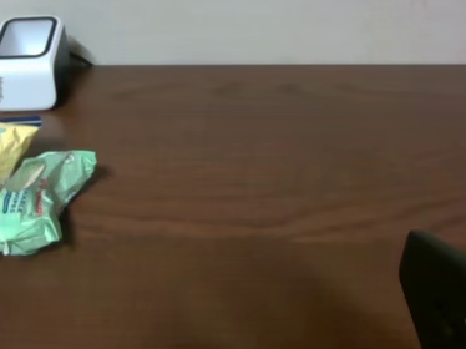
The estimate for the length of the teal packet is 10.3cm.
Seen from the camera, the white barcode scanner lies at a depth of 48.0cm.
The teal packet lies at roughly 29.1cm from the camera.
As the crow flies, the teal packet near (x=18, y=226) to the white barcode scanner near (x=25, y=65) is 24.8cm.
